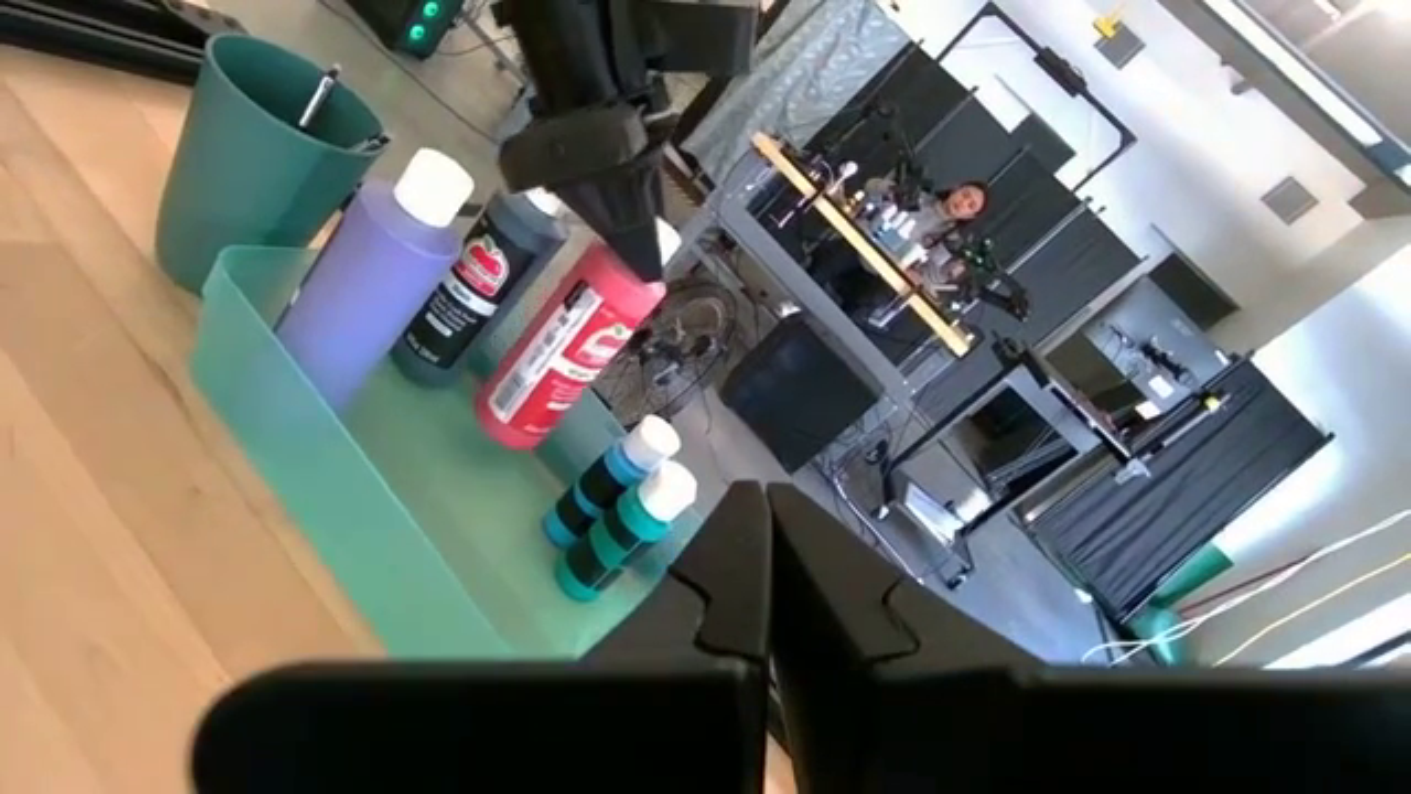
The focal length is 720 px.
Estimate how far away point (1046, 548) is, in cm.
482.7
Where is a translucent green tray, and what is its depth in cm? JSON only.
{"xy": [364, 466], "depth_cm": 30.0}
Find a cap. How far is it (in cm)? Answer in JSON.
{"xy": [433, 188], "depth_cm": 31.1}
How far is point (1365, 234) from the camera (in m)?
4.623
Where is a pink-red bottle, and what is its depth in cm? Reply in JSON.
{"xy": [600, 305], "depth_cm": 38.7}
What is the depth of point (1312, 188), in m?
4.607
